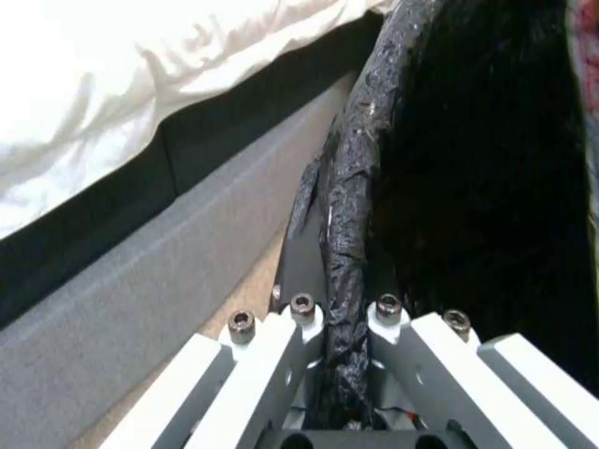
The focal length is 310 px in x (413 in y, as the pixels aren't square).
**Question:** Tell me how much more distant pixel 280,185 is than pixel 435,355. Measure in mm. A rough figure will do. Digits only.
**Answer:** 585

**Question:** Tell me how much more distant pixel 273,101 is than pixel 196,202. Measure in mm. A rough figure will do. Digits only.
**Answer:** 101

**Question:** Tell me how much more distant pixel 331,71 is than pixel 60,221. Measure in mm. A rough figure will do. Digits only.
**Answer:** 415

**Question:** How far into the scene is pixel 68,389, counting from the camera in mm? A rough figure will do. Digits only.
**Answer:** 388

